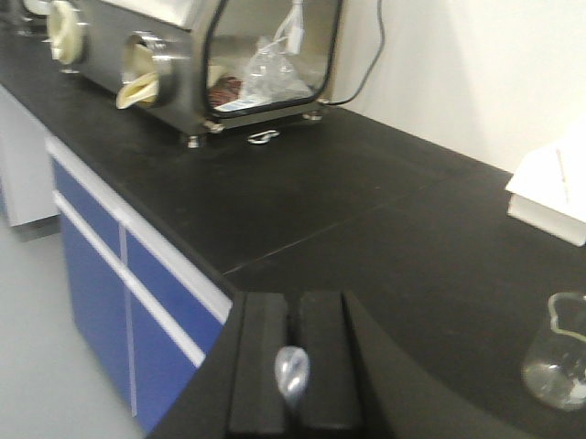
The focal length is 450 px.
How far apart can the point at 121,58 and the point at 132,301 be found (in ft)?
1.749

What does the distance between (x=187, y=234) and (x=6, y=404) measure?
38.77 inches

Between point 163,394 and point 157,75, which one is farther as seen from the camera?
point 163,394

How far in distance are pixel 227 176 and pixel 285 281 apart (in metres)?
0.311

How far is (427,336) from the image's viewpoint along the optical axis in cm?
53.4

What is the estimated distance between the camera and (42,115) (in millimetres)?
1004

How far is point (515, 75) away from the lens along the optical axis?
37.87 inches

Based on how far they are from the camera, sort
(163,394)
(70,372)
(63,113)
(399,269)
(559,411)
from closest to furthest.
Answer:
(559,411), (399,269), (163,394), (63,113), (70,372)

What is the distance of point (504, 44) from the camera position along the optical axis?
96.1 cm

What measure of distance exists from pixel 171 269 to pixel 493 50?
807 mm

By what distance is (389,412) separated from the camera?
70mm

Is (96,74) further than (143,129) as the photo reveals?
Yes

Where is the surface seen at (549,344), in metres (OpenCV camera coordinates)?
(0.253, 0.137, 0.448)

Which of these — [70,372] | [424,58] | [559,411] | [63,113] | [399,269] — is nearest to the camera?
[559,411]

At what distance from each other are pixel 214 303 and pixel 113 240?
1.219 feet

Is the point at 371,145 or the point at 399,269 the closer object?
the point at 399,269

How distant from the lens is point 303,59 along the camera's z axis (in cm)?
107.7

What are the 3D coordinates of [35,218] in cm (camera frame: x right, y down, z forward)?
(-106.9, 5.1, 189.2)

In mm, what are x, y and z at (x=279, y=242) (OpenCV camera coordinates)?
(-19, 55, 668)

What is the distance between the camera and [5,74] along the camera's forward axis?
1227 mm

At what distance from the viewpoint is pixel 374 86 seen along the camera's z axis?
123.2 centimetres

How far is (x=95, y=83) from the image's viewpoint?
4.070 ft

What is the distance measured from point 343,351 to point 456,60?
1.085m
